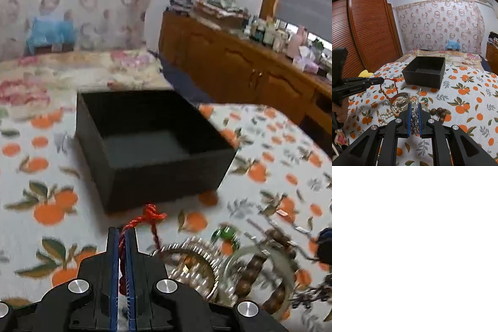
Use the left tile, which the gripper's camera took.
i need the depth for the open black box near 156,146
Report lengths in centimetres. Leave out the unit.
31.0
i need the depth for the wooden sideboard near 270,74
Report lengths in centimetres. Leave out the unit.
138.3
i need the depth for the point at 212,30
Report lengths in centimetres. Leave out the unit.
166.0
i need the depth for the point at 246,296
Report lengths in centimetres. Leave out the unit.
19.2
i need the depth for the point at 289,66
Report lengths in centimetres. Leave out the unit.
126.5
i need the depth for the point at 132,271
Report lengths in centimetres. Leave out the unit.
8.9
